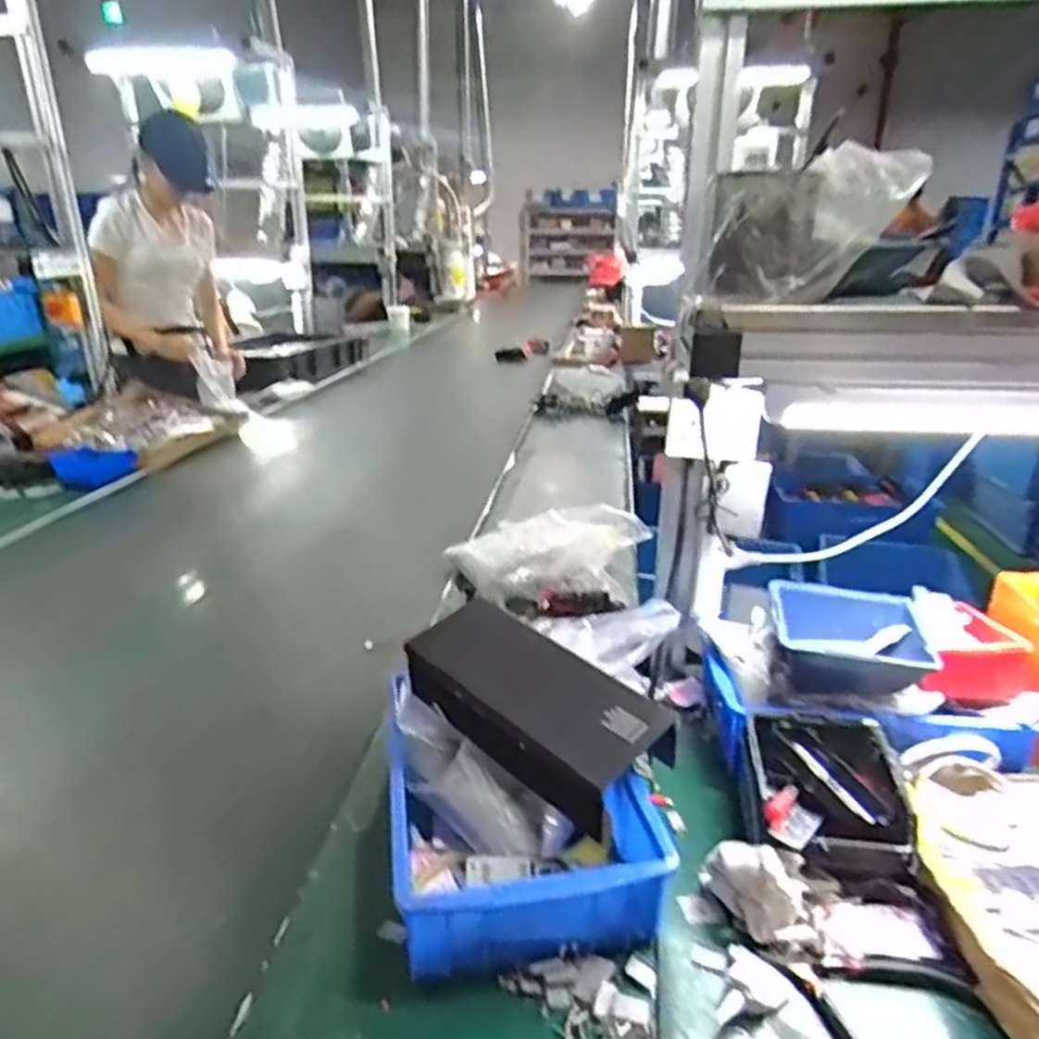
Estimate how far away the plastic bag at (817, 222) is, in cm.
59.2
